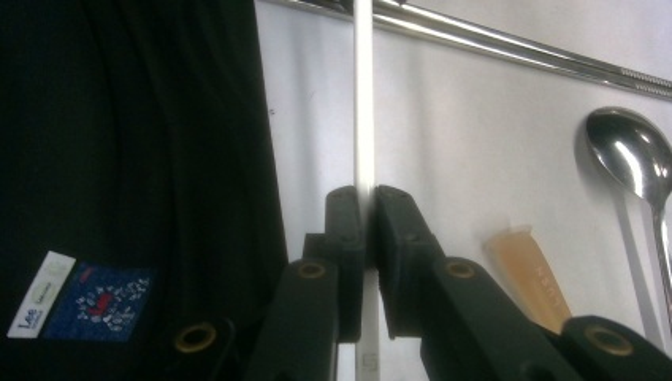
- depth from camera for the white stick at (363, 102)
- 0.086 m
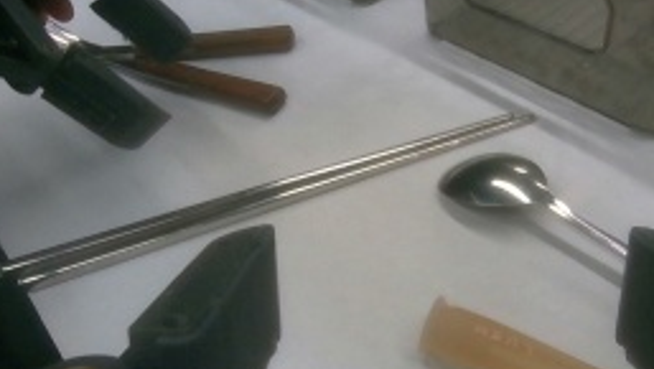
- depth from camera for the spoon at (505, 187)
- 0.226 m
